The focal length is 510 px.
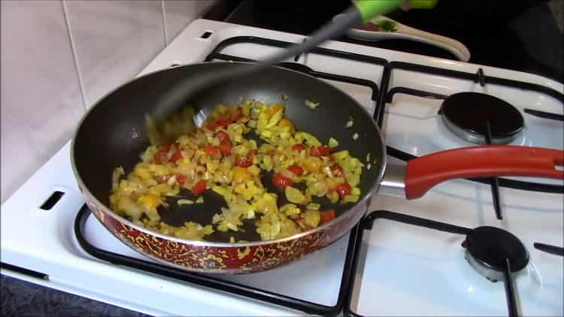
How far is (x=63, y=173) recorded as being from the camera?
61cm

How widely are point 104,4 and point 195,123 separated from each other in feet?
0.65

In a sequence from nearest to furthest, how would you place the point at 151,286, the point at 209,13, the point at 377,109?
the point at 151,286 < the point at 377,109 < the point at 209,13

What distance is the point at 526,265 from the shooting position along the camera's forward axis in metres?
0.55

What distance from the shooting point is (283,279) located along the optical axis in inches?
20.7

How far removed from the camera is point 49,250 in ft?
1.70

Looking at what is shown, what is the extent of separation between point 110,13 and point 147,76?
0.33ft

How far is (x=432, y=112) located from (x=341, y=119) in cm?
17

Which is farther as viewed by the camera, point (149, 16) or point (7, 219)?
point (149, 16)

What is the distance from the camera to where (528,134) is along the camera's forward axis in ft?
2.53

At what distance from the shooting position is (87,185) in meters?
0.57

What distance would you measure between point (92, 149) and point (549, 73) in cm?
82

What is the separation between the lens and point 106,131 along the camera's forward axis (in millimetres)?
646

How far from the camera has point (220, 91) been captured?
0.76 metres

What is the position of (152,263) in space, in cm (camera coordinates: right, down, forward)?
(-13, 10, 51)

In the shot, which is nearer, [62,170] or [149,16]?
[62,170]

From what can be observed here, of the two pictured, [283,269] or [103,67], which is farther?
[103,67]

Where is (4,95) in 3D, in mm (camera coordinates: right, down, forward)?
(-294, -67, 538)

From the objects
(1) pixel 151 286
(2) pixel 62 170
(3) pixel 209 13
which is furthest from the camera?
(3) pixel 209 13

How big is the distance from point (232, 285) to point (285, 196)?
0.17 m

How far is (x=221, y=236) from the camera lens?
22.8 inches

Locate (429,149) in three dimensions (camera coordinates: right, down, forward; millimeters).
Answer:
(211, -13, 729)

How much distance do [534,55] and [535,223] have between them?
52 centimetres
